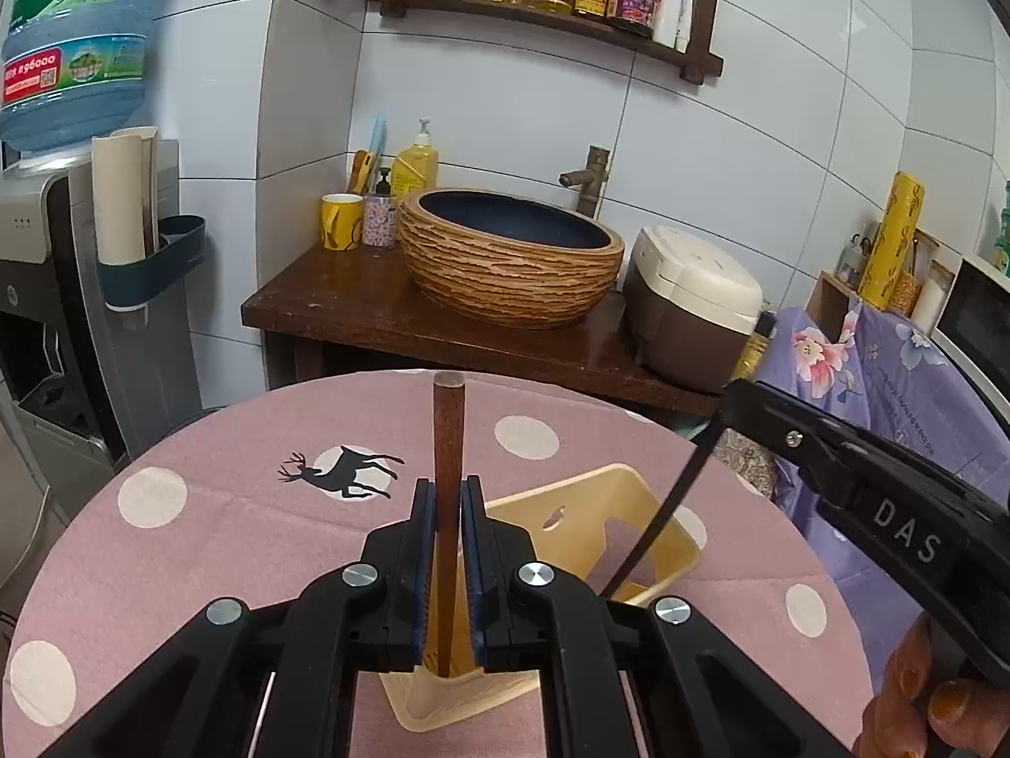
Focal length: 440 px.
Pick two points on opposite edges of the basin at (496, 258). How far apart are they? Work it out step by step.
Real span: about 33.4 cm
Edge pixels: (399, 234), (611, 285)
Span in the image = sqrt((611 - 399)^2 + (285 - 234)^2) = 218 px
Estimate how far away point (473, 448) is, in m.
0.44
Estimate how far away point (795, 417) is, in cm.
10.4
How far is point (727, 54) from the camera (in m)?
0.63
